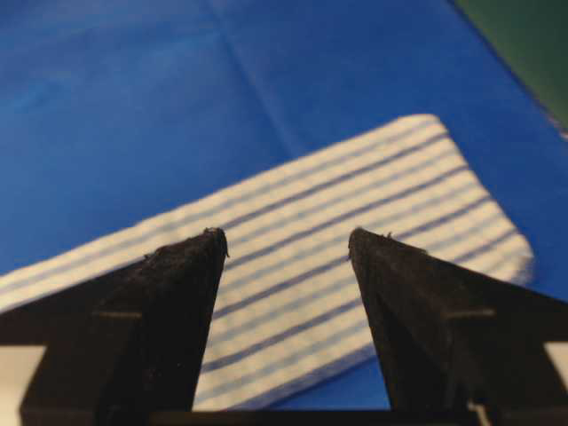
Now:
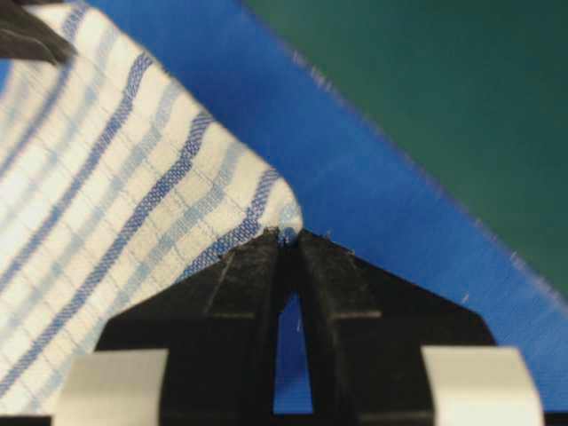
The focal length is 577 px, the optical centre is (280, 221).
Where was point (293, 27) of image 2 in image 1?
[558, 107]
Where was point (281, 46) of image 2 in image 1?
[548, 116]
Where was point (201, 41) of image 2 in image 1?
[492, 100]
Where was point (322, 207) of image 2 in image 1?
[563, 216]
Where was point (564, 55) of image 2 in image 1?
out of view
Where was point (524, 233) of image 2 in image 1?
out of view
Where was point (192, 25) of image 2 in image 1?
[488, 89]
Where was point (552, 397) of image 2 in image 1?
out of view
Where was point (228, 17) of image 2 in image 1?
[514, 90]
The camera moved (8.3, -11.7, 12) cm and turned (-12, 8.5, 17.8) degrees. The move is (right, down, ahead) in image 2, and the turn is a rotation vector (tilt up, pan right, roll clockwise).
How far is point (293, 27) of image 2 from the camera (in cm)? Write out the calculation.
Match in image 1: (558, 107)
Lens distortion: small
Corrected for the turn = (558, 107) rotated by (12, -8.5, -17.8) degrees = (410, -85)
Parallax in x = 410 − 293 = 117 px
Pixels from centre = 410 − 280 = 130 px
Depth = (focal length × move right − pixels from centre × move ahead) ÷ parallax = (577 × 8.3 − 130 × 12) ÷ 117 = (4789.1 − 1560) ÷ 117 = 3229.1 ÷ 117 = 27.6 cm
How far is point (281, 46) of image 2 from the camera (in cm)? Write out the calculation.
Match in image 1: (548, 116)
Lens distortion: small
Corrected for the turn = (548, 116) rotated by (12, -8.5, -17.8) degrees = (403, -73)
Parallax in x = 403 − 281 = 122 px
Pixels from centre = 403 − 280 = 123 px
Depth = (focal length × move right − pixels from centre × move ahead) ÷ parallax = (577 × 8.3 − 123 × 12) ÷ 122 = (4789.1 − 1476) ÷ 122 = 3313.1 ÷ 122 = 27.2 cm
